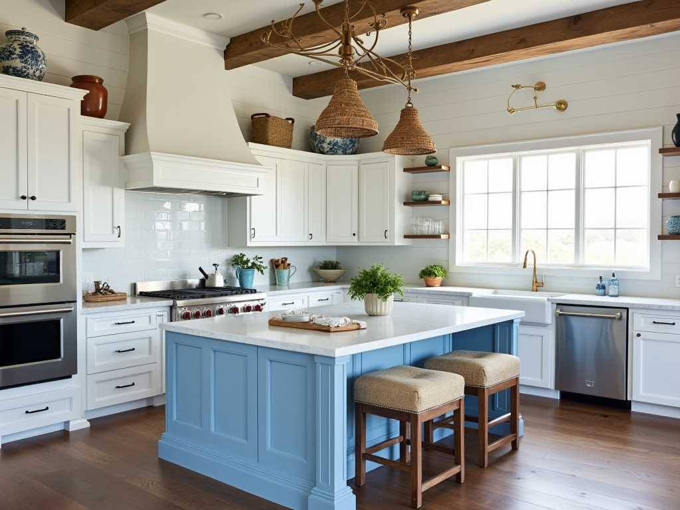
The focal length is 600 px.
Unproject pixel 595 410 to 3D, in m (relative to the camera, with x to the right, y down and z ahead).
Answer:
(2.09, 1.27, 4.91)

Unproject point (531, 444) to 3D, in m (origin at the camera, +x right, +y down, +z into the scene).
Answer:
(1.30, 1.28, 4.06)

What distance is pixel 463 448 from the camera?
344 centimetres

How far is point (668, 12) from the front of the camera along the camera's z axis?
14.3ft

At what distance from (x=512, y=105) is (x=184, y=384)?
4.23 m

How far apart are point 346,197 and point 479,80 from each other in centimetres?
188

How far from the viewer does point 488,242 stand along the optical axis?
632 centimetres

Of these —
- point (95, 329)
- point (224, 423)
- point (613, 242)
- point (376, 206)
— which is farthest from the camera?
point (376, 206)

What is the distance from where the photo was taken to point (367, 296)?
395 centimetres

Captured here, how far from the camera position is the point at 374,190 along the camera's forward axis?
6621 millimetres

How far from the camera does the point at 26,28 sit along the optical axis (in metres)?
4.50

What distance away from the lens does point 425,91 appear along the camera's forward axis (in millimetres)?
6617

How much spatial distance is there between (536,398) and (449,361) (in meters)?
2.00

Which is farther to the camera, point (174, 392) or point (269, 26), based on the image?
point (269, 26)

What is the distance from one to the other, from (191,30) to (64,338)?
112 inches

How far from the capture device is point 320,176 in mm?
6730

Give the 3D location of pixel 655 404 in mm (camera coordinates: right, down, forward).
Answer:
(2501, 1183, 4766)

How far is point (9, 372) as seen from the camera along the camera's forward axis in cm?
399

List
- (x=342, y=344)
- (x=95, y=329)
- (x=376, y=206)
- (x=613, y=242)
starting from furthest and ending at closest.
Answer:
(x=376, y=206) > (x=613, y=242) > (x=95, y=329) > (x=342, y=344)

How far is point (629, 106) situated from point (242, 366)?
13.7 ft

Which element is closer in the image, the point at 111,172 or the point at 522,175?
the point at 111,172

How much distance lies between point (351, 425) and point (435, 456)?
0.75 metres

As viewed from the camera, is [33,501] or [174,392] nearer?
[33,501]
